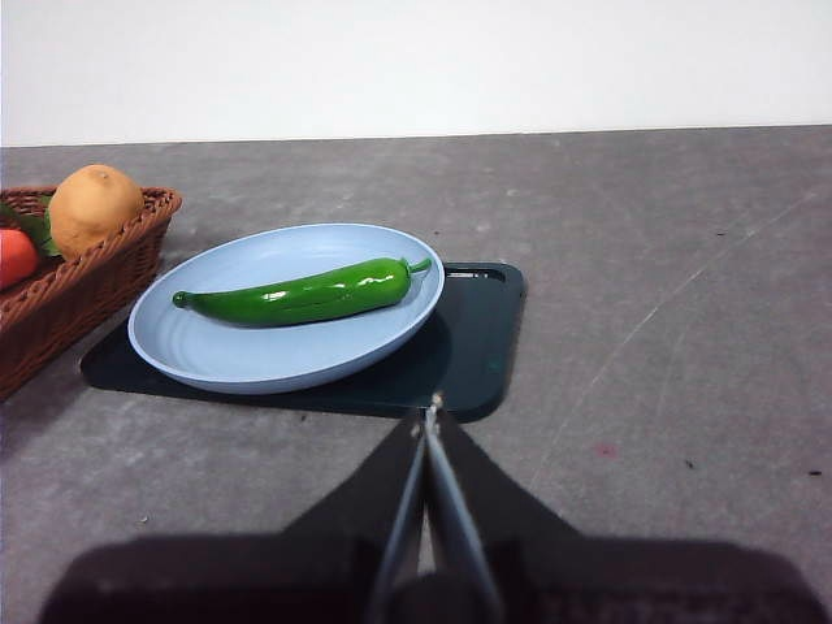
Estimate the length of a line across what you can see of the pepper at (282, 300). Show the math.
True size ~ 13.6 cm
Opposite edges: (203, 314), (411, 279)
Size in pixels = sqrt((411 - 203)**2 + (314 - 279)**2) = 211 px
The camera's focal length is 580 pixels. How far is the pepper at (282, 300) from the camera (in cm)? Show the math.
Depth = focal length * true size / size in pixels = 580 * 13.6 / 211 = 37.4 cm
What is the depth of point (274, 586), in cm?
5.3
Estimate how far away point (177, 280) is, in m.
0.405
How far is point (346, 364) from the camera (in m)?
0.311
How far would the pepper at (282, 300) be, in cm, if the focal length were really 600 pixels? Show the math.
Depth = focal length * true size / size in pixels = 600 * 13.6 / 211 = 38.7 cm
